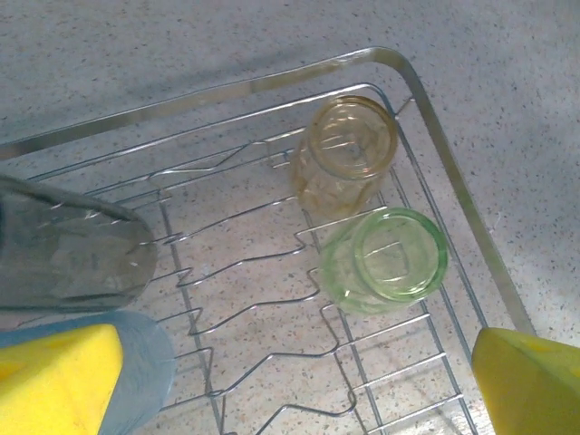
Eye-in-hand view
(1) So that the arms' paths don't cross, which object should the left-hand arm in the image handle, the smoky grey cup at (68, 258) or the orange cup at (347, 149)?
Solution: The smoky grey cup
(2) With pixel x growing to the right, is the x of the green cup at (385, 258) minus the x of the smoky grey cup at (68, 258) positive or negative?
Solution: Positive
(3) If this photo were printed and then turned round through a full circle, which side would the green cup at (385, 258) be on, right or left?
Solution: Right
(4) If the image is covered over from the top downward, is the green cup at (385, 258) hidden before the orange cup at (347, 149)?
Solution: No
